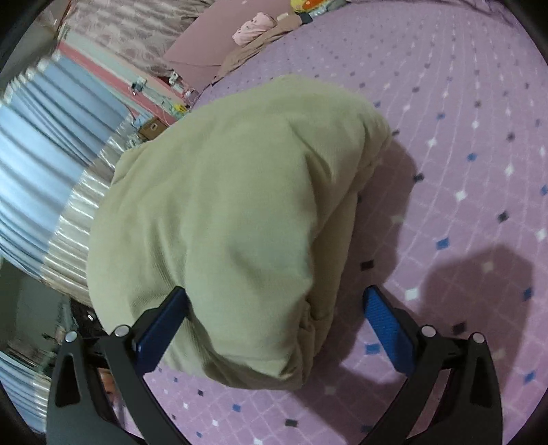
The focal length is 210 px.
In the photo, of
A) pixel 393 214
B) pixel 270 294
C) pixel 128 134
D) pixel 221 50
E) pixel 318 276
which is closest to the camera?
pixel 270 294

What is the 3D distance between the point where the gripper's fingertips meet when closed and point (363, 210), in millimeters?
81

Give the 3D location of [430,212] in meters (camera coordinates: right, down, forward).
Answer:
(0.101, -0.009, 0.110)

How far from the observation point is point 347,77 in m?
0.236

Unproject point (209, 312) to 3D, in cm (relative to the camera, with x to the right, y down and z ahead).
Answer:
(-2.9, 3.9, 8.7)

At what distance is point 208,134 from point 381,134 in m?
0.112

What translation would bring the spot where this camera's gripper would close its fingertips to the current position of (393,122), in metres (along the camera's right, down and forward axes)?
(0.109, -0.133, 0.028)

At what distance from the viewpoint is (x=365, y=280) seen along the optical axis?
12.2 centimetres

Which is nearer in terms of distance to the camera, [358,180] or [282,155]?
[282,155]

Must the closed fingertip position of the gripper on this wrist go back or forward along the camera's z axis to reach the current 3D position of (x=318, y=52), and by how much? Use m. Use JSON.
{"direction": "forward", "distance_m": 0.233}

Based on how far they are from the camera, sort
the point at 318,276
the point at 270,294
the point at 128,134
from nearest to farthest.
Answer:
the point at 270,294 → the point at 318,276 → the point at 128,134

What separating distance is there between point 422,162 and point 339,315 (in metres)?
0.126

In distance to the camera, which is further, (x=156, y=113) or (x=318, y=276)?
(x=156, y=113)

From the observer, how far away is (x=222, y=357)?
0.293 feet

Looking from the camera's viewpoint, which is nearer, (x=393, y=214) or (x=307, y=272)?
(x=307, y=272)

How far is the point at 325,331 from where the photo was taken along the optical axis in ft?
0.360

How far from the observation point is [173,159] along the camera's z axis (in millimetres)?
138

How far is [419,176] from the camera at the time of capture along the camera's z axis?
0.124m

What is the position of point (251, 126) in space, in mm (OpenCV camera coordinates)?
(-13, -56, 110)

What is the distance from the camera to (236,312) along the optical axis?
8.2 centimetres

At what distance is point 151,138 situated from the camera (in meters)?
1.739

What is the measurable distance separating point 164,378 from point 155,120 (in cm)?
234.1

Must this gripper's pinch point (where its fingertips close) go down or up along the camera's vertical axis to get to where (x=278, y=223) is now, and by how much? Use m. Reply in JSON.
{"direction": "up", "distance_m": 0.037}

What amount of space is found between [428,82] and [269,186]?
0.747 ft

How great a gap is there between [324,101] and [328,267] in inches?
3.65

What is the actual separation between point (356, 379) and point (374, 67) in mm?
346

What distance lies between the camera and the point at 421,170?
0.125 m
